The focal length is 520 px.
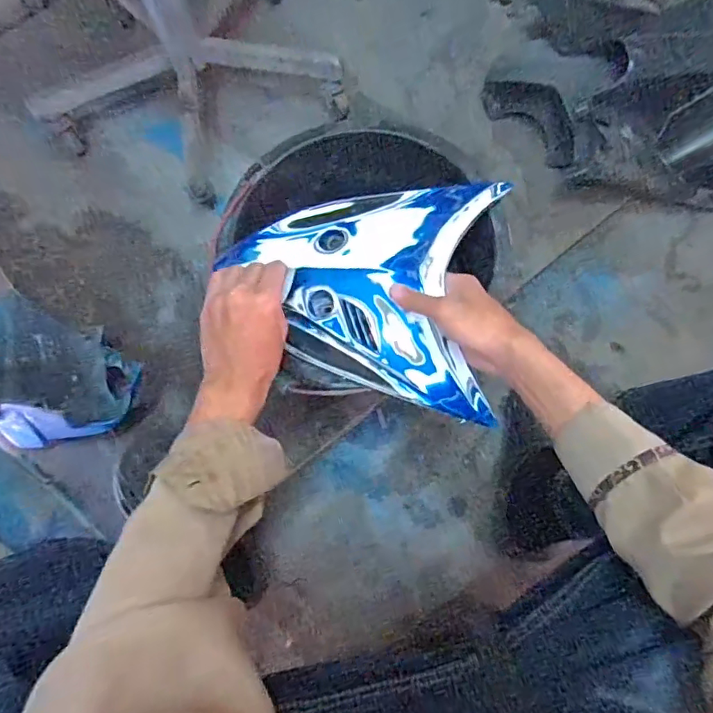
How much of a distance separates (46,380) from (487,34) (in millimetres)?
989

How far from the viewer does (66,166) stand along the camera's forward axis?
0.930m

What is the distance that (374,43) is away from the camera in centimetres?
102.3

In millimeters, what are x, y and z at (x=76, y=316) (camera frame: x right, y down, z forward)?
(-465, -67, 885)

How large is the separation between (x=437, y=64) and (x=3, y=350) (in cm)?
89.7

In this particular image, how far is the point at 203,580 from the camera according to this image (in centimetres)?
37.4

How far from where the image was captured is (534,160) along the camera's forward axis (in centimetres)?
86.3

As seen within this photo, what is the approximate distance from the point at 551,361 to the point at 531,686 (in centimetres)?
24.4

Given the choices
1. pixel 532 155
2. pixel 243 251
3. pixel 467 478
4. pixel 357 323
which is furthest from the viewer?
pixel 532 155

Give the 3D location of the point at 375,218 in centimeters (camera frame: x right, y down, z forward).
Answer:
(2.2, -15.1, 56.6)

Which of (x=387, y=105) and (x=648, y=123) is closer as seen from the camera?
(x=648, y=123)

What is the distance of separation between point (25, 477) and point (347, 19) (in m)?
0.991

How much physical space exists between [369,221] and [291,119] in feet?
1.578

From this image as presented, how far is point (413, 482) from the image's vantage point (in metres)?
0.790

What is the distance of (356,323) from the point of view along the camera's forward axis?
1.759ft

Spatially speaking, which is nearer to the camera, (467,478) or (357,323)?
(357,323)

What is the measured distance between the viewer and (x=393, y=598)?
0.748 metres

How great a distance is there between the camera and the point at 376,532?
775 mm

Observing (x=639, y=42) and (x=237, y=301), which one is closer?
(x=237, y=301)

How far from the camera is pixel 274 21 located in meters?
0.995

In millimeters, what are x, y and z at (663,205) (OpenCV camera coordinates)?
(505, -249, 835)

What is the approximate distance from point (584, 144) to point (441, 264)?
486mm

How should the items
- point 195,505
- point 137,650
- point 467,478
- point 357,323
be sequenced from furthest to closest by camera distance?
point 467,478 > point 357,323 > point 195,505 > point 137,650
